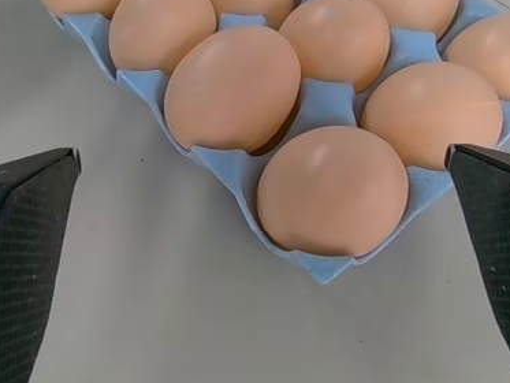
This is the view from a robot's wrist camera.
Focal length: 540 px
### Any idea how wide the egg at (233, 90) is? A rough figure will do.
43 mm

